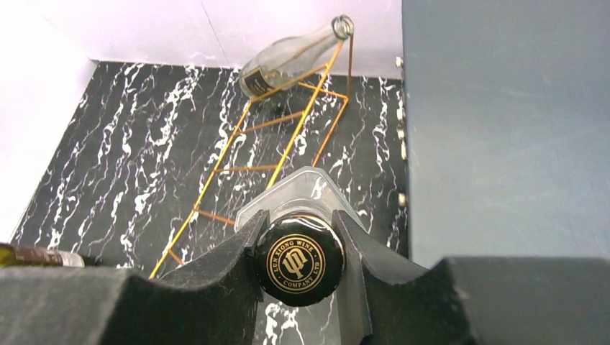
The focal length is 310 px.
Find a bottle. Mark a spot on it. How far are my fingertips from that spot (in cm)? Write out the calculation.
Where the fingertips would meet: at (288, 212), depth ≈ 14.9 cm
Bottle: at (286, 59), depth ≈ 53.1 cm
Ahead = object depth - fingertip depth = 53.1 - 14.9 = 38.2 cm
Right of the fingertips ≈ -2.4 cm
Down from the fingertips ≈ -21.6 cm
Total distance = sqrt(ahead^2 + right^2 + down^2) = sqrt(38.2^2 + (-2.4)^2 + (-21.6)^2) = 43.9 cm
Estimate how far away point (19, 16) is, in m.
0.65
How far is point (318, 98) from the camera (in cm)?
67.3
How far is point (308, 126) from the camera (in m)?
0.65
